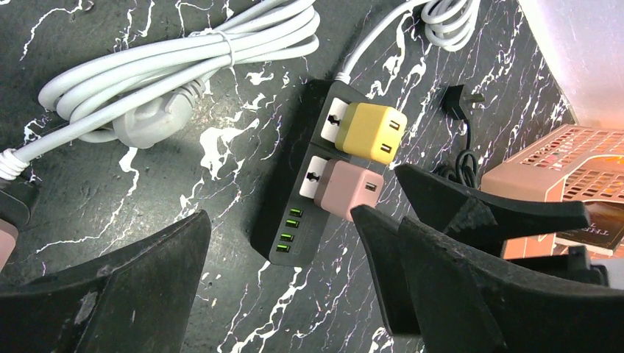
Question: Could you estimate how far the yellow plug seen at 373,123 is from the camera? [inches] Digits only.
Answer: 9

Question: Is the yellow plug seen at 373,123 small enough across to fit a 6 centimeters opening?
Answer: Yes

